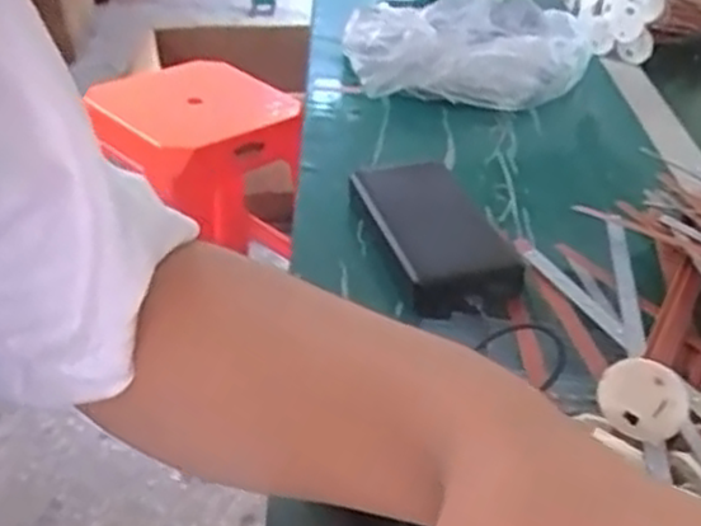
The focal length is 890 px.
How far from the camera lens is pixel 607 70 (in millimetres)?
946

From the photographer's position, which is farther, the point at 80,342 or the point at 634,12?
the point at 634,12

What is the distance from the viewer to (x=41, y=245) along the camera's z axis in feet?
1.04

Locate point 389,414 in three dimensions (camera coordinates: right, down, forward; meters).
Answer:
(0.011, 0.043, 0.251)

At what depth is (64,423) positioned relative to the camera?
153.2 centimetres

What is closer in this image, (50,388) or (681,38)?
(50,388)

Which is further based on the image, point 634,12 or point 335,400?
point 634,12

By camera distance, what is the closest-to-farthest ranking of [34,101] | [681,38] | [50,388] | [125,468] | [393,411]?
1. [393,411]
2. [34,101]
3. [50,388]
4. [681,38]
5. [125,468]

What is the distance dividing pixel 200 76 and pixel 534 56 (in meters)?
0.96

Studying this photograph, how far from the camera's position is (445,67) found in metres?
0.80

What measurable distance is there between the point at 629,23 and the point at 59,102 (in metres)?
0.73

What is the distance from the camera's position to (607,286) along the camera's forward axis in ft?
1.72

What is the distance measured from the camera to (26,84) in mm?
315

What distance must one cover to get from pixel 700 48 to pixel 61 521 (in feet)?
3.67

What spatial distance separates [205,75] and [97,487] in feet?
2.40

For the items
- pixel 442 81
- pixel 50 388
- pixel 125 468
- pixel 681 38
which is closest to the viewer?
pixel 50 388

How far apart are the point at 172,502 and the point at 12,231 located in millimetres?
1163

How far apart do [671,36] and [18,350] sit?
36.28 inches

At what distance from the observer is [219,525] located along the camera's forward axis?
52.99 inches

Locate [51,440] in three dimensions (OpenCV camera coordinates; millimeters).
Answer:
(-489, 293, 1521)

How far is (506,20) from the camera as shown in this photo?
33.90 inches

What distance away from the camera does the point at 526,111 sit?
2.678ft

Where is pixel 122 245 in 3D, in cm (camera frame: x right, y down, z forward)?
(-8.2, -0.6, 33.3)
